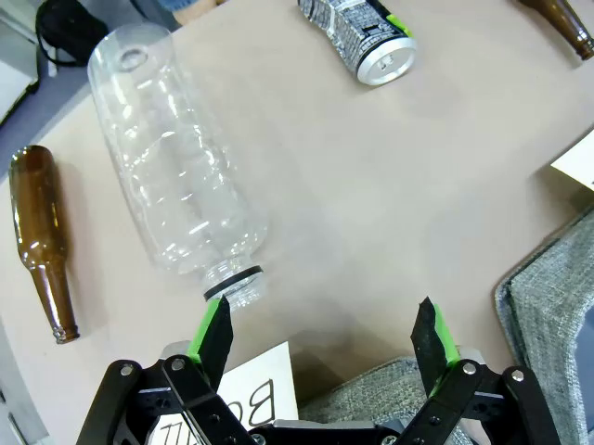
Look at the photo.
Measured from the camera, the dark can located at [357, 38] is 20.6 centimetres away.
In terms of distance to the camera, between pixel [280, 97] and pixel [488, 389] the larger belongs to pixel [280, 97].
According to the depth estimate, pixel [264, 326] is 24.5 centimetres from the camera.
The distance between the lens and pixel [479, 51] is 23.5 centimetres.
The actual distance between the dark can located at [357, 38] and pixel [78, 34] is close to 155.0 centimetres.
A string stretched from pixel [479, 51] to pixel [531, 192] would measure 12.9 centimetres.
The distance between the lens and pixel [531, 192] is 22.0 centimetres.
